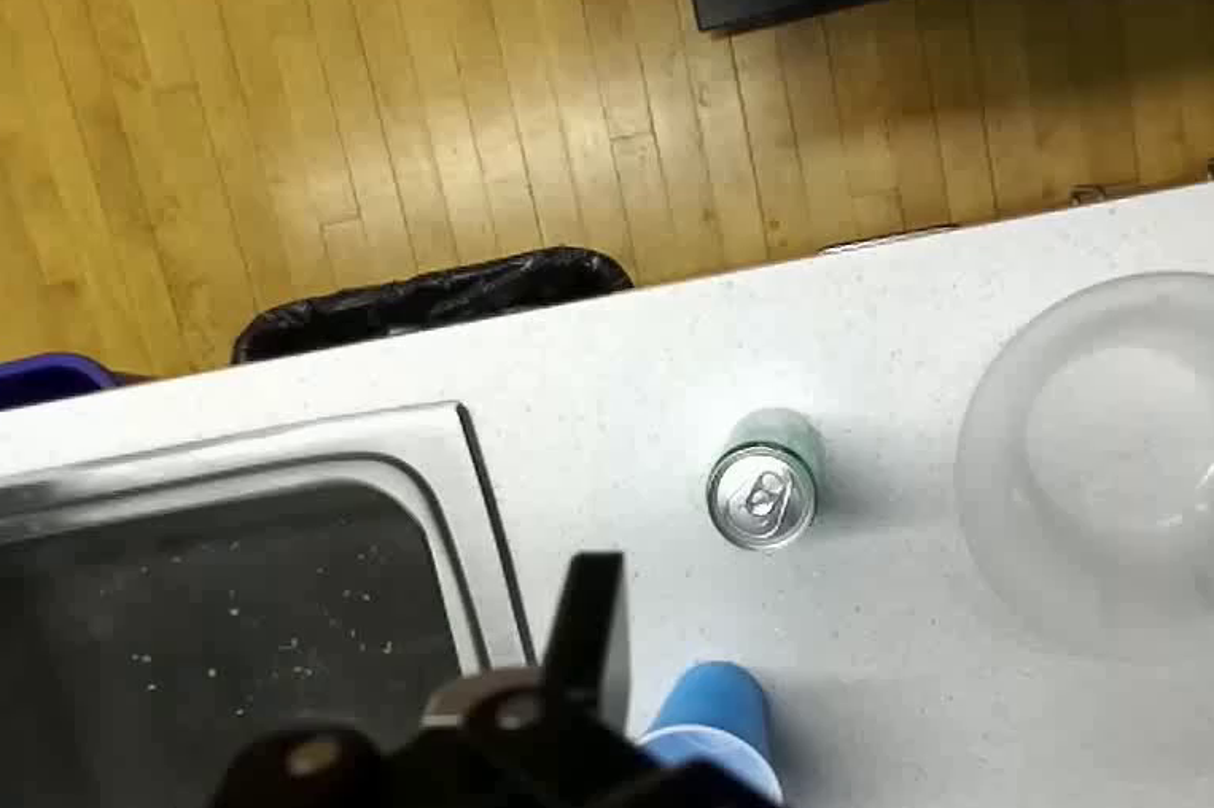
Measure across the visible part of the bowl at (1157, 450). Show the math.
True size ≈ 18.9 cm
Opposite edges: (1141, 276), (1184, 620)
Size in the image = √((1184 − 1141)² + (620 − 276)²) = 347 px
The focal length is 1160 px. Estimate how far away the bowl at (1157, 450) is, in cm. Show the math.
Depth = focal length × true size / size in the image = 1160 × 18.9 / 347 = 63.2 cm
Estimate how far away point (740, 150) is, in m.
1.496
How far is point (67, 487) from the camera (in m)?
0.729
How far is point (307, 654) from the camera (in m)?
0.760
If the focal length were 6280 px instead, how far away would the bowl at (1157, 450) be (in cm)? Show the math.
Depth = focal length × true size / size in the image = 6280 × 18.9 / 347 = 342.1 cm
